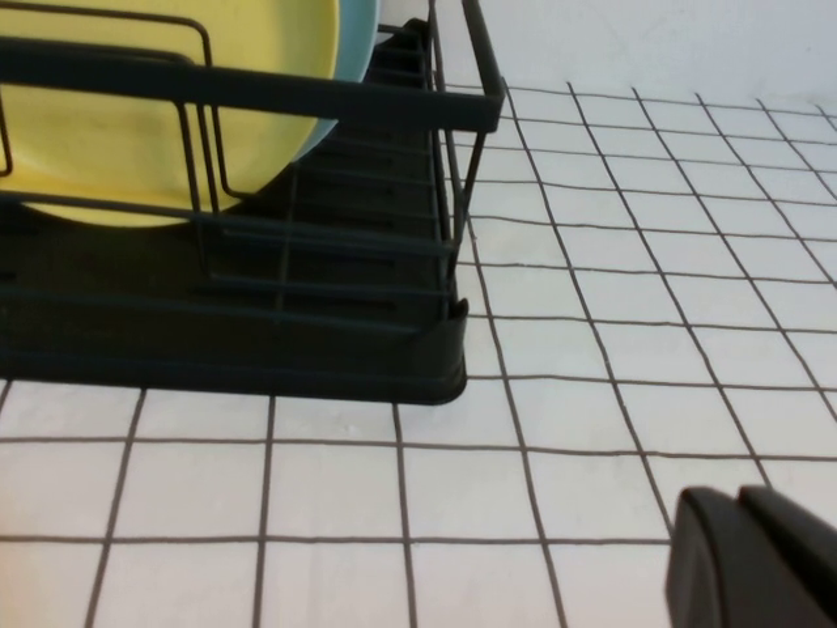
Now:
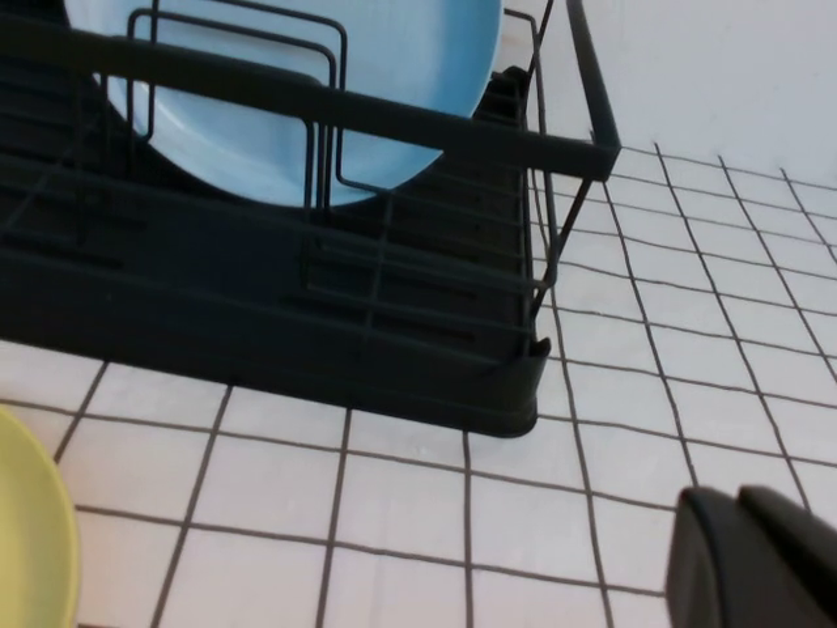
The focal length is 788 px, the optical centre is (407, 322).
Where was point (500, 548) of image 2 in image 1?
[437, 518]
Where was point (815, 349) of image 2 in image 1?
[740, 273]
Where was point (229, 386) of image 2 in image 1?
[142, 390]
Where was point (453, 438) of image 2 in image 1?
[382, 413]
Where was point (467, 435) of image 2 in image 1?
[396, 406]
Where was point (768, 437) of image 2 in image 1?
[698, 368]
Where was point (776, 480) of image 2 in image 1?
[710, 412]
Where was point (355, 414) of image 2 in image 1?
[278, 400]
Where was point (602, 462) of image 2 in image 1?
[535, 416]
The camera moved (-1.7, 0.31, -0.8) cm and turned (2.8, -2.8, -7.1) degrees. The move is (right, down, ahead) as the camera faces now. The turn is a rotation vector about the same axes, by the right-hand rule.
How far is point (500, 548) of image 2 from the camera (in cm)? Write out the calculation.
Match in image 1: (437, 518)
Lens distortion: small
Without the rotation = (437, 518) rotated by (-2.8, 2.8, 7.1) degrees = (449, 565)
Shift in x = 449 - 500 = -51 px
Pixels from centre = 449 - 407 = 42 px
Depth = (focal length · move right - pixels from centre · move ahead) / shift = (788 · (-1.7) - 42 · (-0.8)) / (-51) = (-1339.6 - (-33.6)) / (-51) = -1306 / (-51) = 25.6 cm
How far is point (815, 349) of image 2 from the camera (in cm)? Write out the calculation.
Match in image 1: (740, 273)
Lens distortion: small
Without the rotation = (740, 273) rotated by (-2.8, 2.8, 7.1) degrees = (787, 356)
Shift in x = 787 - 815 = -28 px
Pixels from centre = 787 - 407 = 380 px
Depth = (focal length · move right - pixels from centre · move ahead) / shift = (788 · (-1.7) - 380 · (-0.8)) / (-28) = (-1339.6 - (-304)) / (-28) = -1035.6 / (-28) = 37.0 cm
